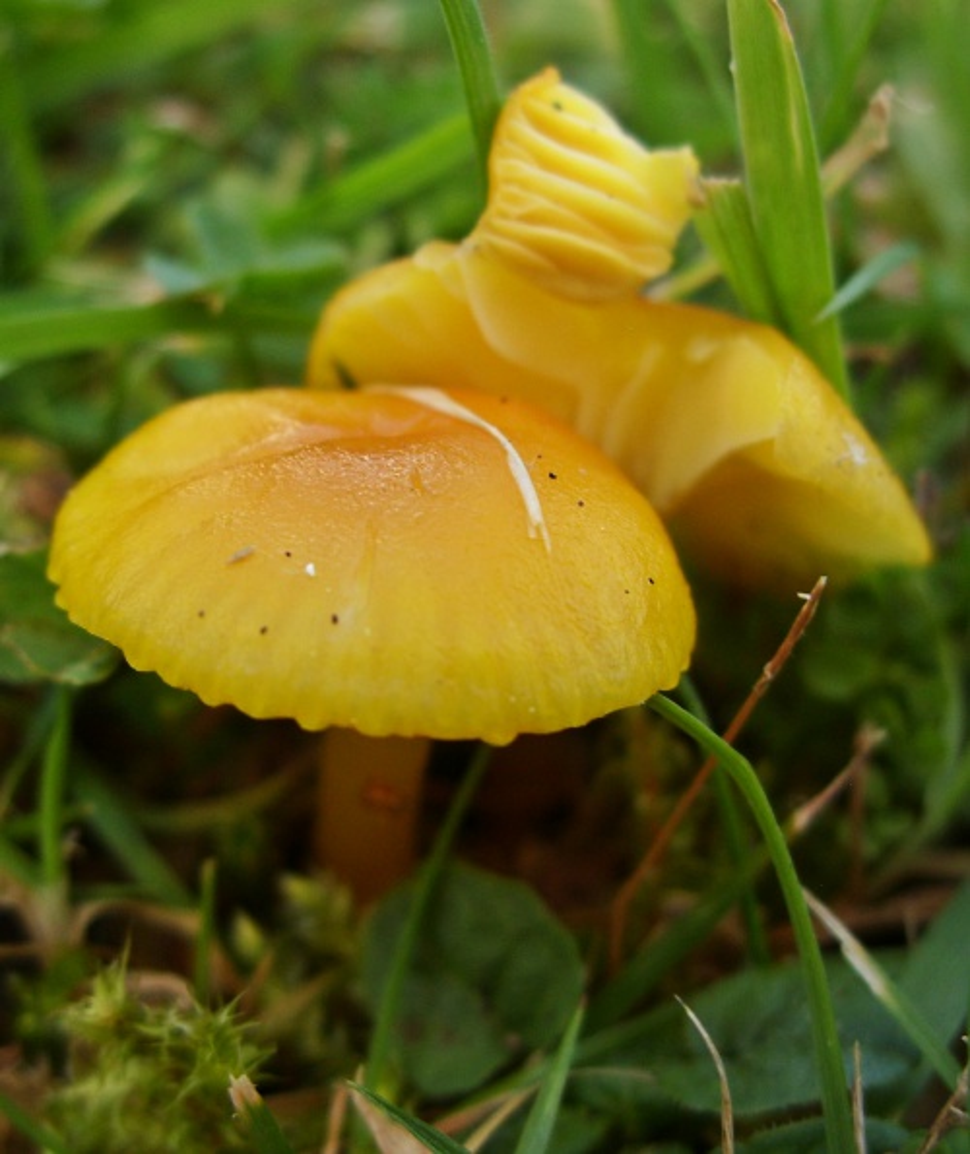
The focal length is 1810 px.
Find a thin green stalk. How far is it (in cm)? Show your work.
Location: (420, 924)
Opposite edges: (365, 1083), (482, 745)
Size in pixels = √((482 − 365)² + (1083 − 745)²) = 358 px
Physical size ≈ 2.3 cm
Depth = focal length × physical size ÷ size in pixels = 1810 × 2.3 ÷ 358 = 11.6 cm
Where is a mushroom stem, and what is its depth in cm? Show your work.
Location: (369, 807)
Opposite edges: (363, 902), (373, 737)
Size in pixels = √((373 − 363)² + (902 − 737)²) = 165 px
Physical size ≈ 1.1 cm
Depth = focal length × physical size ÷ size in pixels = 1810 × 1.1 ÷ 165 = 12.1 cm
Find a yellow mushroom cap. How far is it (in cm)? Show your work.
Location: (377, 565)
Opposite edges: (57, 524), (691, 606)
Size in pixels = √((691 − 57)² + (606 − 524)²) = 639 px
Physical size ≈ 3.6 cm
Depth = focal length × physical size ÷ size in pixels = 1810 × 3.6 ÷ 639 = 10.2 cm
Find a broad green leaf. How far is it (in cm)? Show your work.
Location: (749, 1048)
Opposite edges: (575, 1083), (897, 1028)
Size in pixels = √((897 − 575)² + (1083 − 1028)²) = 327 px
Physical size ≈ 2.0 cm
Depth = focal length × physical size ÷ size in pixels = 1810 × 2.0 ÷ 327 = 11.1 cm
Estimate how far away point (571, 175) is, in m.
0.112
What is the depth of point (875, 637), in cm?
12.8
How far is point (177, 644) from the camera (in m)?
0.098
